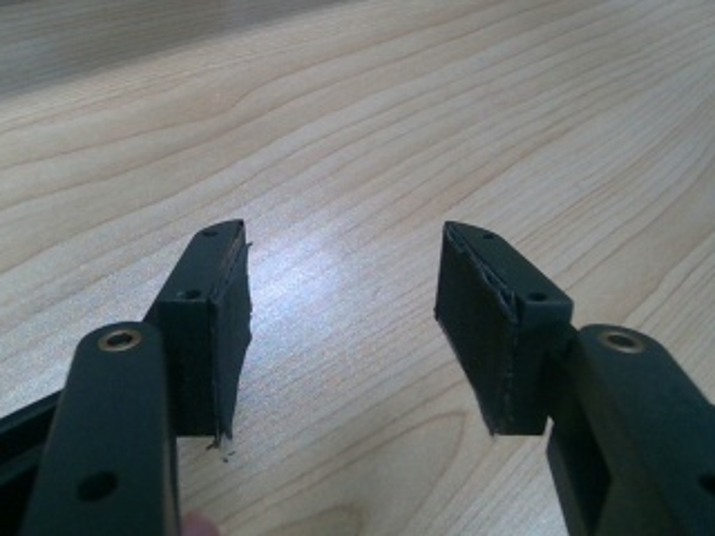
Input: What's the camera depth reading for the surface at (128, 291), in centimetres?
Output: 12.4 cm
Input: Please report the distance between the lens and the wooden table at (342, 240). I need it in centimetres.
Output: 15.2 cm
Input: Given the surface at (119, 400) and the surface at (635, 215), return the one closer to the camera.
Output: the surface at (119, 400)
Input: Tell me the distance from the viewpoint to the surface at (351, 164). I need it in centimetres.
Output: 16.8 cm
Input: Quick one: depth of the surface at (479, 173), in centimetres?
Output: 18.5 cm
Input: What is the true 3D distance from the surface at (119, 400) to the surface at (255, 159), in centimetres?
Output: 11.1 cm
